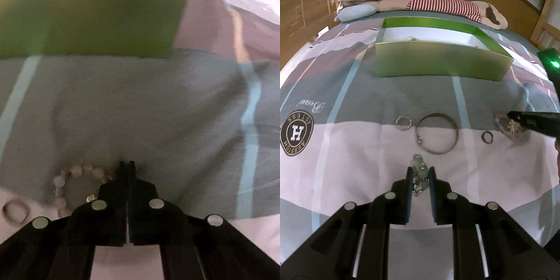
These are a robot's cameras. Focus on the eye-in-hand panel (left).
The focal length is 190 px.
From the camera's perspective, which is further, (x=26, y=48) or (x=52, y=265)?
(x=26, y=48)

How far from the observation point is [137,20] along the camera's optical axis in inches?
4.34

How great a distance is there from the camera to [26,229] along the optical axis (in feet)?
0.196

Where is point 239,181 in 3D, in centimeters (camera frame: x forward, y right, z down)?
(13.0, 7.7, 3.3)

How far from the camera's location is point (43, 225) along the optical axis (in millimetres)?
64

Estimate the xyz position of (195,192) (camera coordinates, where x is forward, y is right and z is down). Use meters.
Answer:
(0.125, 0.039, 0.037)

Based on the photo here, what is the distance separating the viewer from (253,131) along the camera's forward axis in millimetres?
141

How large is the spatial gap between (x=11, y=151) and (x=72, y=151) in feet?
0.167

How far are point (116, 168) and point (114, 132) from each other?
25mm

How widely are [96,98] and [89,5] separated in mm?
68

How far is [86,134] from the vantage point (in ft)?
0.425

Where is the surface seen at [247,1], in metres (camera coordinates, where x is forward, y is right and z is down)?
(0.205, 0.182, -0.214)

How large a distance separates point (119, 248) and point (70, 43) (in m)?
0.158

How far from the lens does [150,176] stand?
12.6cm

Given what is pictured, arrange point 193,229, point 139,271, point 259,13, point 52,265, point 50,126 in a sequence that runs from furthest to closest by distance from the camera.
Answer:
point 259,13, point 50,126, point 139,271, point 193,229, point 52,265

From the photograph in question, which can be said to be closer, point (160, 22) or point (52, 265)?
point (52, 265)

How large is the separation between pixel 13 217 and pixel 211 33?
24.7cm

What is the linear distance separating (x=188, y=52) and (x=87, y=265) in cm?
17.2

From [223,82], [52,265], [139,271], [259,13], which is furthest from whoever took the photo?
[259,13]

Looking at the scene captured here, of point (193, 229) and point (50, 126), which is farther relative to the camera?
point (50, 126)

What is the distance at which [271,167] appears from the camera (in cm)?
13.5

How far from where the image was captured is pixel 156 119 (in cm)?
13.7

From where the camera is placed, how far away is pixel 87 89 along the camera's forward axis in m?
0.138
